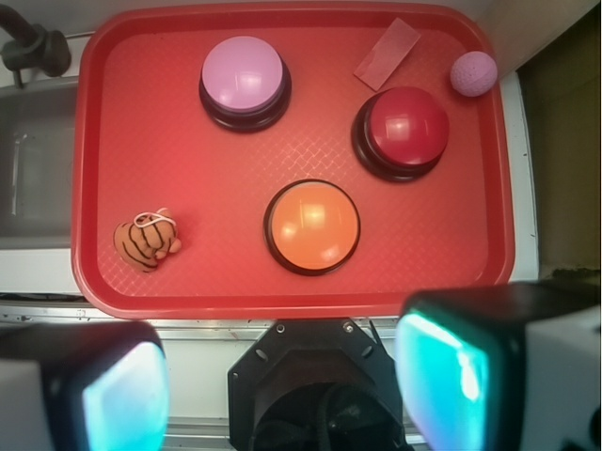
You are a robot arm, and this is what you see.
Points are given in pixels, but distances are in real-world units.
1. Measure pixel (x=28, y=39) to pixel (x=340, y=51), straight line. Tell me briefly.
~0.310 m
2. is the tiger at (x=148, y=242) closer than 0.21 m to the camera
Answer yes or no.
No.
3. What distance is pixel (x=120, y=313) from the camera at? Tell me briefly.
Approximately 0.271 m.
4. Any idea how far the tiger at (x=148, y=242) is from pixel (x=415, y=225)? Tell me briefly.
0.245 m or so.
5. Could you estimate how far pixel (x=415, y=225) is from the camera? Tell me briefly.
About 0.297 m.
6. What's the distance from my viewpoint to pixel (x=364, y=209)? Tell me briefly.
Its depth is about 0.297 m.
